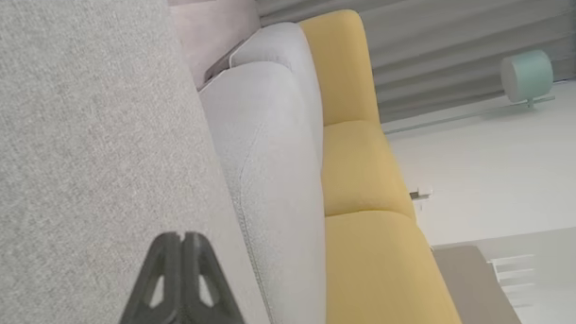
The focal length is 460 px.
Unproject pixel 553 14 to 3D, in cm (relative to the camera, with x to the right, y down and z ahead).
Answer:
(172.1, -96.3, 360.0)

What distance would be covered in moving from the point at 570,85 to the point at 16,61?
13.420 ft

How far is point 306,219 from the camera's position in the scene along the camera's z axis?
98.9cm

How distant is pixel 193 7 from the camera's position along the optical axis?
183.7 centimetres

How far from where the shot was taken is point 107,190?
19.0cm

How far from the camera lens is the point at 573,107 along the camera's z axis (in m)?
3.255

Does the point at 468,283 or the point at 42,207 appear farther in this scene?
the point at 468,283

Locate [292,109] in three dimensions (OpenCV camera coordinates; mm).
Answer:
(5, -137, 1268)

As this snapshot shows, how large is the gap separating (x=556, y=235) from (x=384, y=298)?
3.457 feet

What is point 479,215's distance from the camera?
7.262 ft

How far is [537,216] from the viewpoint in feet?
6.946

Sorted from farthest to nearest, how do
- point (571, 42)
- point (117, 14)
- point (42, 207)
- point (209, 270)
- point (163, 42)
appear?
point (571, 42) > point (163, 42) > point (117, 14) > point (42, 207) > point (209, 270)

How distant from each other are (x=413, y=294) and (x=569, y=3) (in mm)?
3061

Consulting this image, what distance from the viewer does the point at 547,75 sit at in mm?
3147

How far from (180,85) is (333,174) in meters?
1.849

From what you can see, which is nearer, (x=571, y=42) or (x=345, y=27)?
(x=345, y=27)

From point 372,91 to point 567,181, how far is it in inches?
42.86

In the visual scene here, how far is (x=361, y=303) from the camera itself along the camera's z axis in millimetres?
1269

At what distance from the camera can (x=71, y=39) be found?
0.191 metres

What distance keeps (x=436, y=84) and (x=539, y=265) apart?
6.498 feet

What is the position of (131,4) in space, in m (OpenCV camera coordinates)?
(-0.092, -0.094, 0.271)

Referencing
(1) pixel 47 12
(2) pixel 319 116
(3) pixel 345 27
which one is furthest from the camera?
(3) pixel 345 27

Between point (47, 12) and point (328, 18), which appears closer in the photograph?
point (47, 12)
